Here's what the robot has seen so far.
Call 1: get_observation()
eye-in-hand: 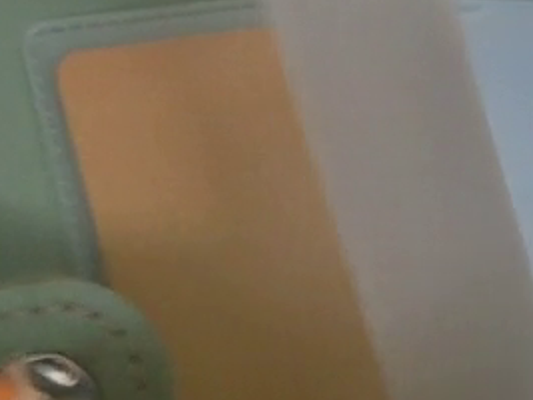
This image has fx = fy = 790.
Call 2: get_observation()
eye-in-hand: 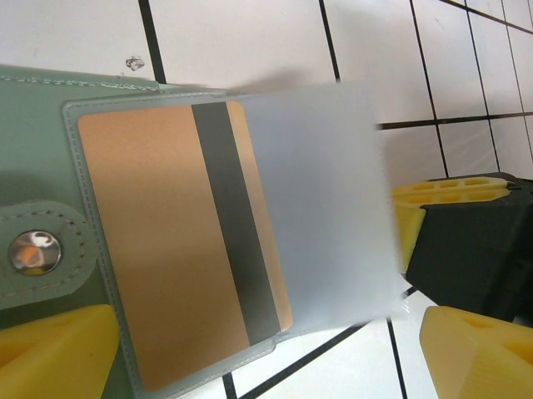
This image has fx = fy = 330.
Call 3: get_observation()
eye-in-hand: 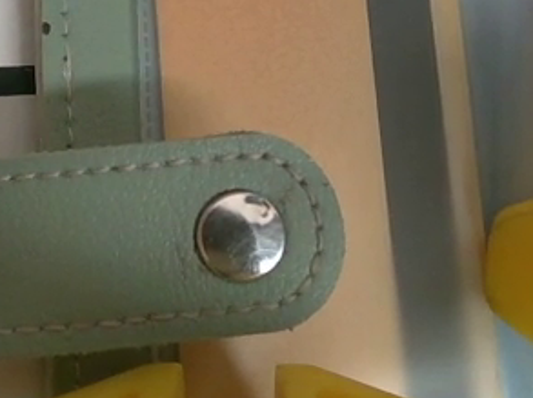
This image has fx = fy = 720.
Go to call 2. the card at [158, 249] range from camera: 0.103 m
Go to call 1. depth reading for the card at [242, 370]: 0.100 m
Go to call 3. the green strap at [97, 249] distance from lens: 0.077 m
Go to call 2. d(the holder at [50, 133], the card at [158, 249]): 0.047 m
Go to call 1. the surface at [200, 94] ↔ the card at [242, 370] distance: 0.036 m
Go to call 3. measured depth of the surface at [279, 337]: 0.103 m
